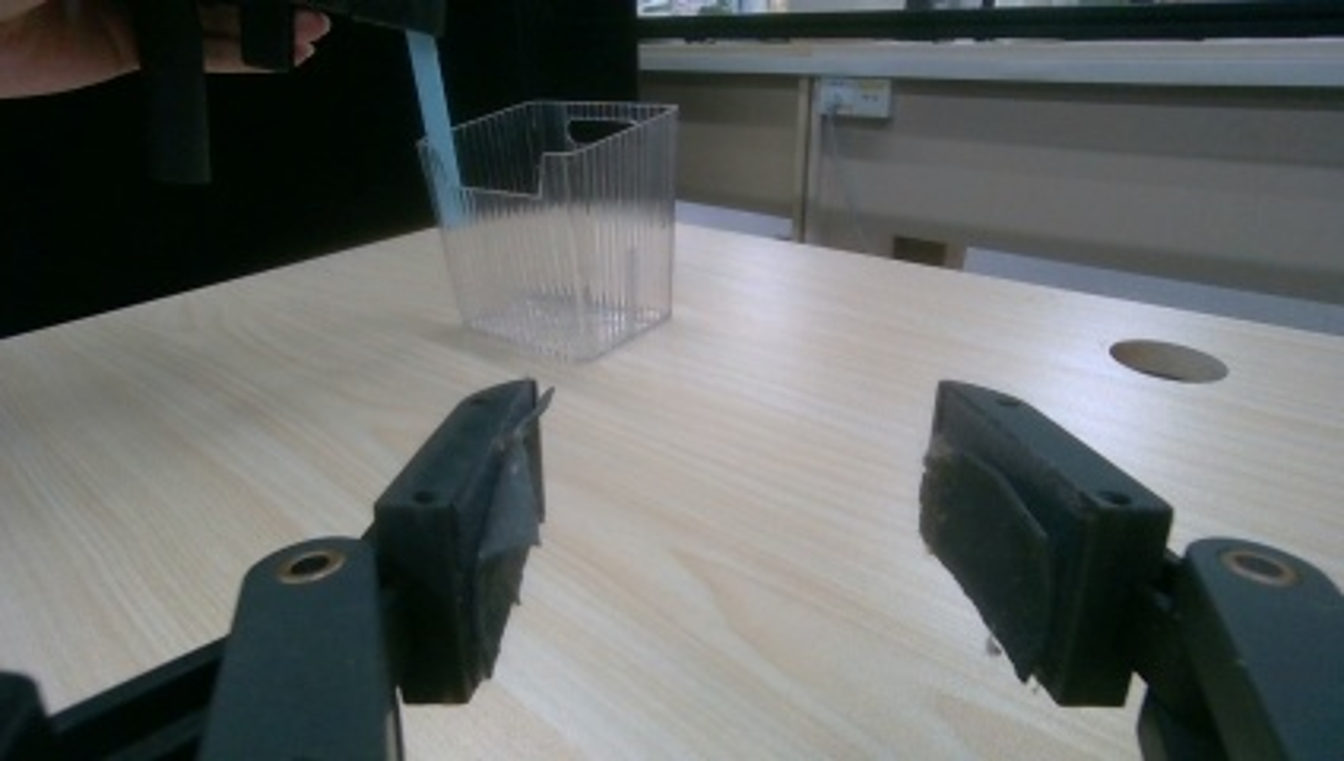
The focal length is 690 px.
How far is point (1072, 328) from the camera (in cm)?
38.1
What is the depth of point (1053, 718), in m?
0.17
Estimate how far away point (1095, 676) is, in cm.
7.1
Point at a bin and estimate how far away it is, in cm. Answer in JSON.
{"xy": [553, 223], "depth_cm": 32.3}
